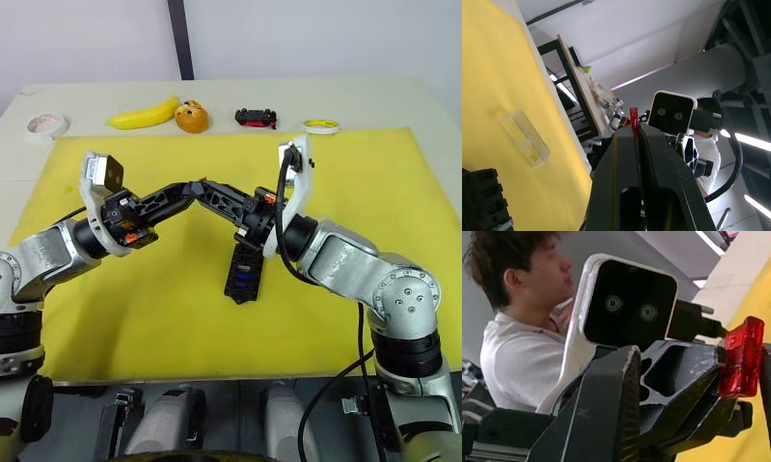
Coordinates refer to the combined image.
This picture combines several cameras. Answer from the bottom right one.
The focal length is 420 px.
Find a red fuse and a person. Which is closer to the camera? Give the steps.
Red fuse: at (741, 355), depth ≈ 9.9 cm
Person: at (527, 314), depth ≈ 91.0 cm
Compare the depths: 9.9 < 91.0
Closer: red fuse
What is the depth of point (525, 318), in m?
0.912
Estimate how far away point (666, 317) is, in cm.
22.4
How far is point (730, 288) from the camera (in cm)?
71.4
